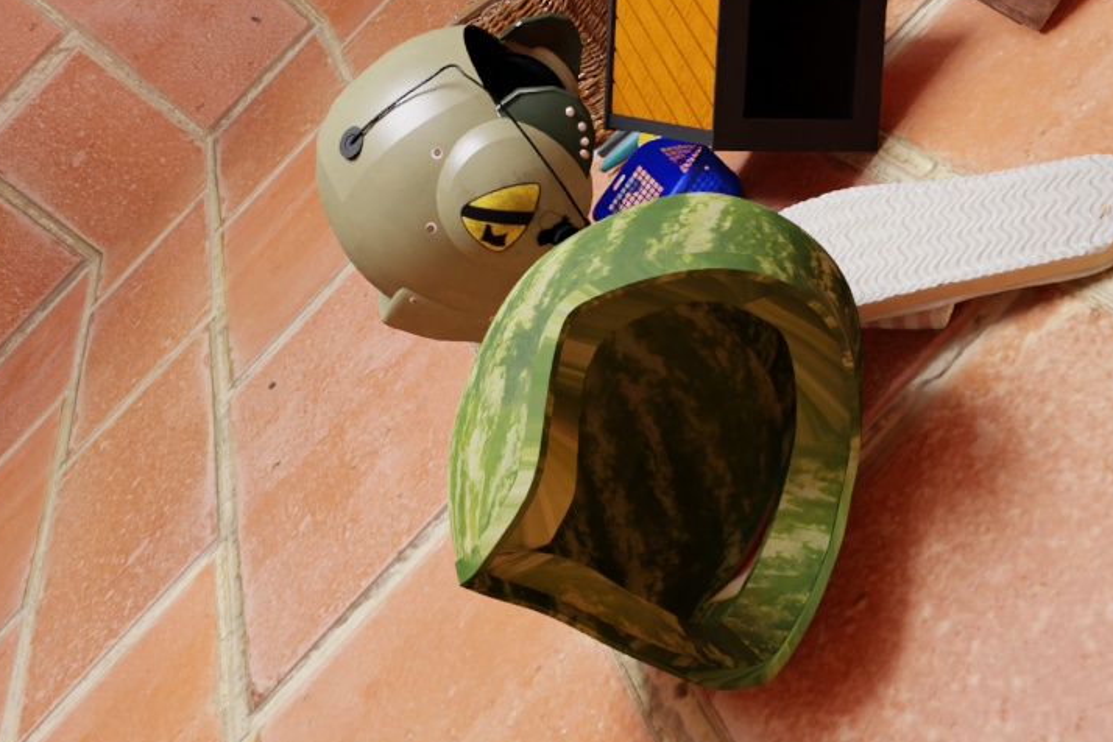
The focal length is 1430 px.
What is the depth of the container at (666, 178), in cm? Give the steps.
Endpoints: (591, 213), (742, 185)
Real span ≈ 12.4 cm
Apparent span = √((742 − 591)² + (213 − 185)²) = 154 px
Depth = focal length × real span / apparent span = 1430 × 12.4 / 154 = 115.1 cm
